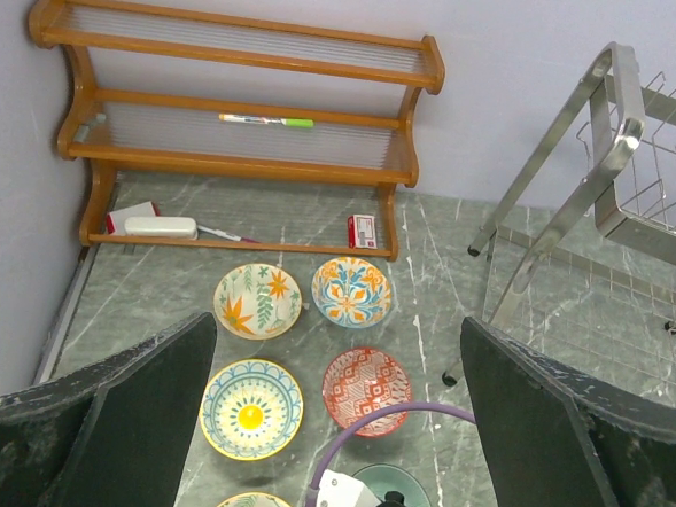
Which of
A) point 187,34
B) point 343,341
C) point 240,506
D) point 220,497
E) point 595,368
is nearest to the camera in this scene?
point 240,506

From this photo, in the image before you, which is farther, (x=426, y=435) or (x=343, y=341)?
(x=343, y=341)

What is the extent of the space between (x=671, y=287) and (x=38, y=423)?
1.064m

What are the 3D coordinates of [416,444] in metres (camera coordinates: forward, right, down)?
(0.602, 0.106, 0.260)

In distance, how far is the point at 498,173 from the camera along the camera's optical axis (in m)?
0.857

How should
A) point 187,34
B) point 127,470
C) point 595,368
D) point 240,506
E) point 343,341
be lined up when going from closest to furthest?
1. point 127,470
2. point 240,506
3. point 187,34
4. point 343,341
5. point 595,368

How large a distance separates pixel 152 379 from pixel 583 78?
59.8 centimetres

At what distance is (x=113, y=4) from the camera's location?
580 millimetres

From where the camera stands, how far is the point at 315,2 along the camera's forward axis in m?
0.602

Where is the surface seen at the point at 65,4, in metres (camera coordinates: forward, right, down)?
(0.560, -0.337, -0.310)

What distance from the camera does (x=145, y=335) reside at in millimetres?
624

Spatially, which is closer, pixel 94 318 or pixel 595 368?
pixel 94 318

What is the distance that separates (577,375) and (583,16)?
2.282ft

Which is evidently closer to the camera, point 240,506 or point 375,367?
point 240,506

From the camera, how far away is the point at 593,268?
85.3 cm

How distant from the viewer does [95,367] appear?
0.313ft

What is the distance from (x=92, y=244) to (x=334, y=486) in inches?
20.91

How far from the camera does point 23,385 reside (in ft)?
1.834

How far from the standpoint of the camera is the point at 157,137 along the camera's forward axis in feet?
2.447

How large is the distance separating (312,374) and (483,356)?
538 millimetres

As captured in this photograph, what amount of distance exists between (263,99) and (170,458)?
0.672 m

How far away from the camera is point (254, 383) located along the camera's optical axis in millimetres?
584

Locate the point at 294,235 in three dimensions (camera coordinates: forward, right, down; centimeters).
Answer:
(77.1, -7.4, -3.0)
